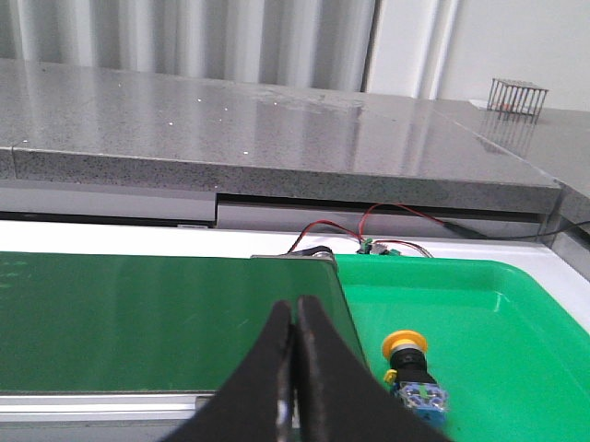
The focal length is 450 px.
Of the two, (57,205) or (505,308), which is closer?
(505,308)

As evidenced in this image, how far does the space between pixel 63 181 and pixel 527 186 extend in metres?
0.541

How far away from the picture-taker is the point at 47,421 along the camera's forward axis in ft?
0.869

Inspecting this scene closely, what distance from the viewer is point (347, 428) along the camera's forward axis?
0.062 metres

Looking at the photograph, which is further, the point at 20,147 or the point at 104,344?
the point at 20,147

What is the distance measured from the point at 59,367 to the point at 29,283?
9.8 centimetres

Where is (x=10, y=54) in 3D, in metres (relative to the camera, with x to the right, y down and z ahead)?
(-0.586, -0.319, 0.925)

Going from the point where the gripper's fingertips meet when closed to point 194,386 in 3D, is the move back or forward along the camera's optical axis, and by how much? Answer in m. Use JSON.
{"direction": "forward", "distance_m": 0.156}

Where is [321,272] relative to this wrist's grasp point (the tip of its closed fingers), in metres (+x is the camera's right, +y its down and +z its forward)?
(0.019, 0.021, 0.274)

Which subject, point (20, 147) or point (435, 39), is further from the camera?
point (435, 39)

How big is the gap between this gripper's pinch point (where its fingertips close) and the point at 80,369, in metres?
0.217

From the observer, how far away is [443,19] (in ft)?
3.101

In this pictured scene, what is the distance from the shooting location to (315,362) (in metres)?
0.082

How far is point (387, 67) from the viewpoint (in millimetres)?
970

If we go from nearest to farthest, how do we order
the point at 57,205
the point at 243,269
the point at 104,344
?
the point at 104,344
the point at 243,269
the point at 57,205

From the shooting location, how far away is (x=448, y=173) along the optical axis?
555mm

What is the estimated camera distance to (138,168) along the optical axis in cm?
50.2

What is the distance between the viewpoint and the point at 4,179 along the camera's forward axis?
19.50 inches

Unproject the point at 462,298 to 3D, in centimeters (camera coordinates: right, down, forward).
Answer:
(17.2, 9.2, 47.6)

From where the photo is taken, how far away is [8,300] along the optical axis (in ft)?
1.058

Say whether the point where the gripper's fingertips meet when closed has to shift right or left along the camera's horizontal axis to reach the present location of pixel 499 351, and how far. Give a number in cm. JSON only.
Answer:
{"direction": "right", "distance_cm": 17.9}

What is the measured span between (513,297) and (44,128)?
0.565m

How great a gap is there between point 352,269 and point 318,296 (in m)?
0.118

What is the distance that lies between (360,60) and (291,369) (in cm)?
95.7

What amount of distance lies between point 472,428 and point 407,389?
0.058m

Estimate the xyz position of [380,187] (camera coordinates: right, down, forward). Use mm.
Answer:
(96, -28, 531)

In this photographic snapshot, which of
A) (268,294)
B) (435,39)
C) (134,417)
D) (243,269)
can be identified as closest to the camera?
(134,417)
